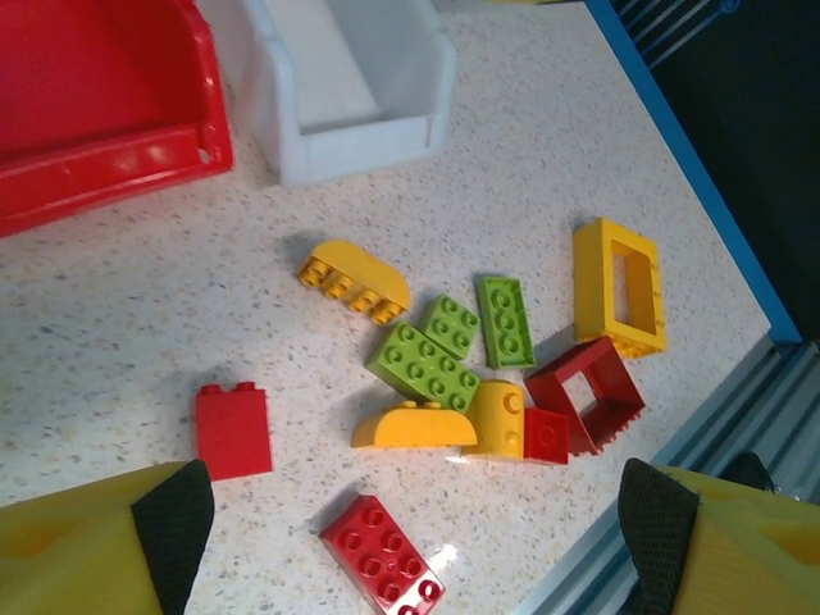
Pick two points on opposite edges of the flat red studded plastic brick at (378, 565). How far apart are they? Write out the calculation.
Physical size: about 3.4 cm
Edges: (354, 584), (410, 542)
Size in the image = sqrt((410 - 354)^2 + (584 - 542)^2) = 70 px
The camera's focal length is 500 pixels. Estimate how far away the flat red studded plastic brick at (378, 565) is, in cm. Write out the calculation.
Distance from the camera = focal length * physical size / size in the image = 500 * 3.4 / 70 = 24.3 cm
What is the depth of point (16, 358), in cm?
22.1
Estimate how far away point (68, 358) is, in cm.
23.0
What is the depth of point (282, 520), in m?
0.251
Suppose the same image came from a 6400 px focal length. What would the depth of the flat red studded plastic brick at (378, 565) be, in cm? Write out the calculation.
Distance from the camera = focal length * physical size / size in the image = 6400 * 3.4 / 70 = 310.9 cm
